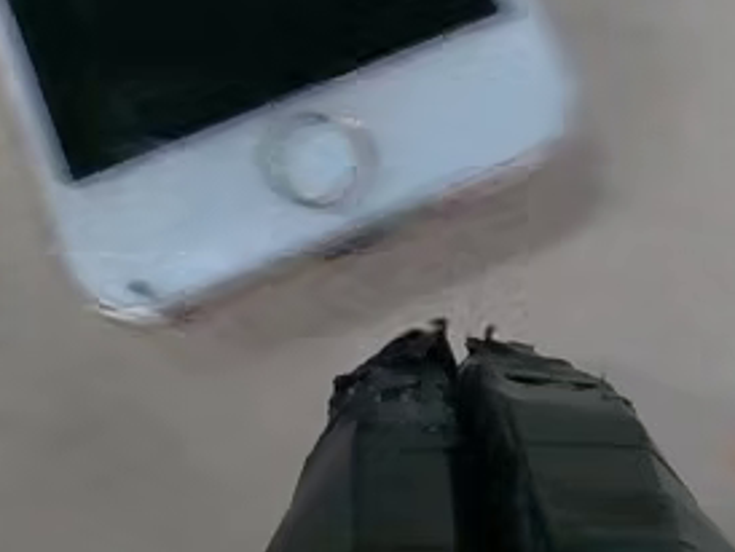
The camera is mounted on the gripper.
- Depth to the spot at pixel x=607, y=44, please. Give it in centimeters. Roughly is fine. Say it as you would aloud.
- Twelve centimetres
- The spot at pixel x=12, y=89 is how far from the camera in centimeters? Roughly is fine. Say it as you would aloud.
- Eleven centimetres
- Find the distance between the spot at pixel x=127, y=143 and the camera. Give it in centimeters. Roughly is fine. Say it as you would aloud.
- Eleven centimetres
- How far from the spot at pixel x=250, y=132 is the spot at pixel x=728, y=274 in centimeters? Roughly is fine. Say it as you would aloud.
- Five centimetres
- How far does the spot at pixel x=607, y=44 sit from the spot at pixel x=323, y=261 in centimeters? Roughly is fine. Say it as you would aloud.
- Four centimetres
